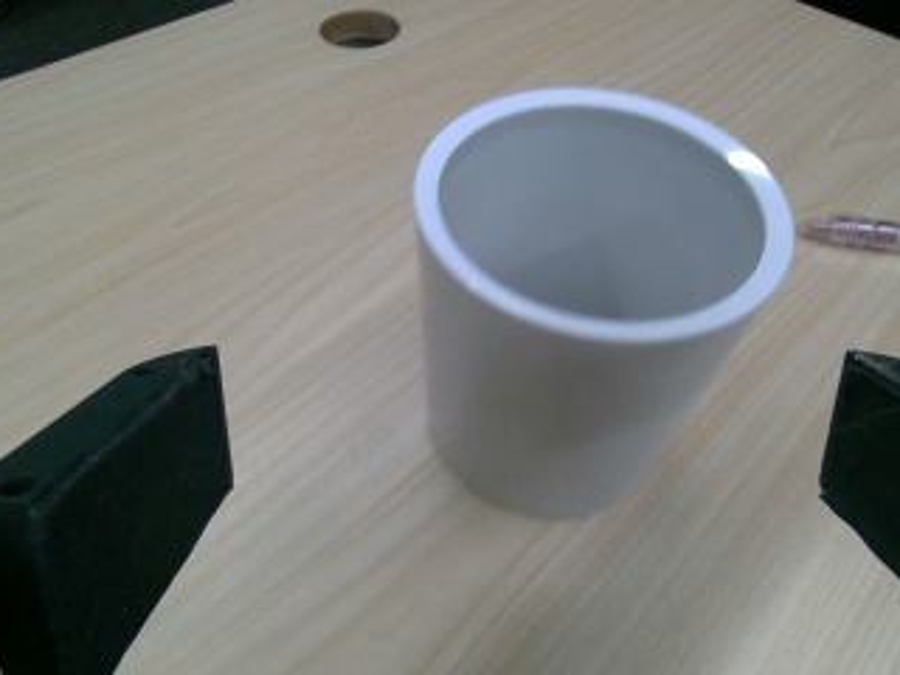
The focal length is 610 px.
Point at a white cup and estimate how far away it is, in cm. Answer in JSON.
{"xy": [603, 217], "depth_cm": 18.7}
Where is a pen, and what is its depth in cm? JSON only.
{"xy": [847, 232], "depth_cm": 27.0}
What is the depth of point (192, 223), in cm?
26.7
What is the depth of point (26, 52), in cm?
154.0
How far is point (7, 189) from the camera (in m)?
0.277
